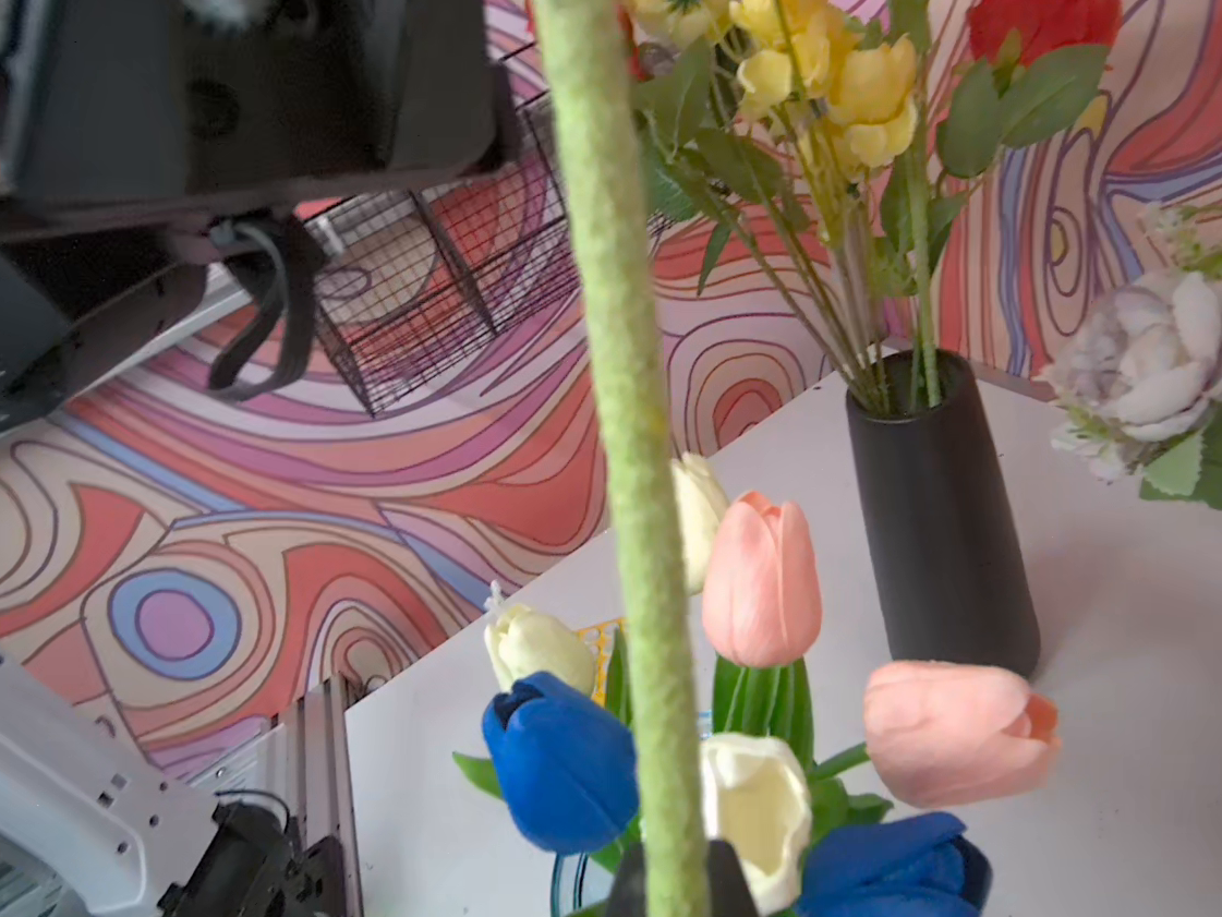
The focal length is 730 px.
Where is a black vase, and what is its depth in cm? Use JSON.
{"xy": [940, 517], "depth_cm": 41.9}
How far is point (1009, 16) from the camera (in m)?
0.40
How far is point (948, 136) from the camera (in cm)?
40.4
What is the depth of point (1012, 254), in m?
0.70
